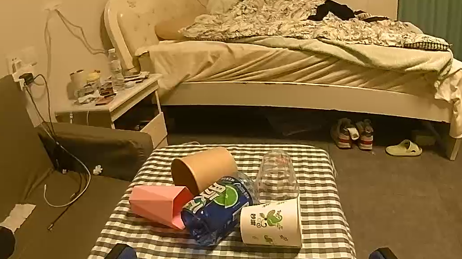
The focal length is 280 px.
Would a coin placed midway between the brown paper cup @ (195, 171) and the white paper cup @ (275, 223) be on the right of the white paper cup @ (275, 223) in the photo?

no

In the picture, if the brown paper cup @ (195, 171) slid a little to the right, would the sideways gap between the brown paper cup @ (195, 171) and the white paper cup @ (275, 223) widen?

no

